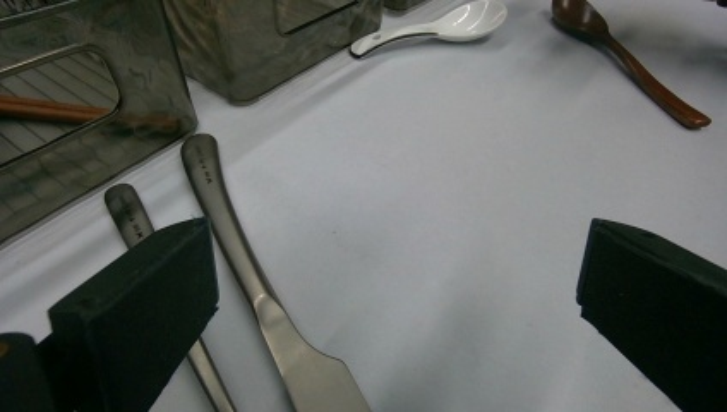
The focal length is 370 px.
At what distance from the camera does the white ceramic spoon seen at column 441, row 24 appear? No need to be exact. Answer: 29 centimeters.
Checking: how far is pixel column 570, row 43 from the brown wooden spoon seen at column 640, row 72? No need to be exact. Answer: 6 centimeters.
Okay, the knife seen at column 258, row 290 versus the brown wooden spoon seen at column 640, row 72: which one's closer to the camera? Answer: The knife.
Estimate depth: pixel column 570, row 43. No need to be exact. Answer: 32 centimeters.
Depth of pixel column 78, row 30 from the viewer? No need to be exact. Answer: 13 centimeters.
